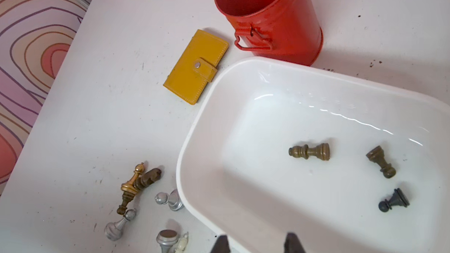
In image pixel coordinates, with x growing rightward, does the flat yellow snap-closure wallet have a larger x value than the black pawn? no
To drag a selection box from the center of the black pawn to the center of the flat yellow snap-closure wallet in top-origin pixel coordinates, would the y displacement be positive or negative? negative
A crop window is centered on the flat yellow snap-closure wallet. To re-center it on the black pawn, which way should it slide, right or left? right
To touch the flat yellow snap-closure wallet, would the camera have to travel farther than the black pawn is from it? yes
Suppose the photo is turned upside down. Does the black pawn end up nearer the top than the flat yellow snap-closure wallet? yes
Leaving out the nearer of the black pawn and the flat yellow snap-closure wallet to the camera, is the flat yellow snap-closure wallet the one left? yes
